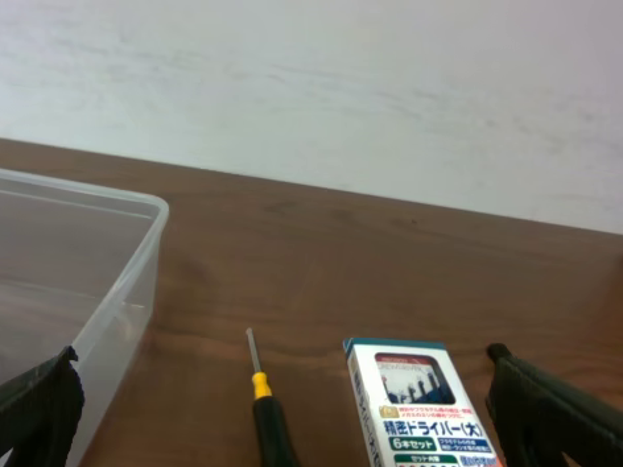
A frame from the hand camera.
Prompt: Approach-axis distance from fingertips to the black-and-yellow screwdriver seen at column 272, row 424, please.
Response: 12.8 cm

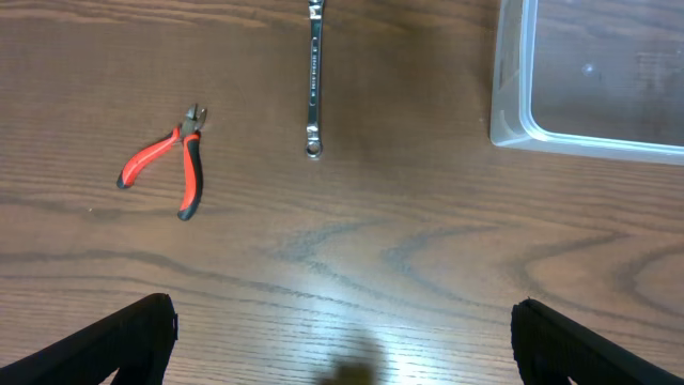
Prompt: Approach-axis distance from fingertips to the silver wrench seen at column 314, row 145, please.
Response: 24.6 cm

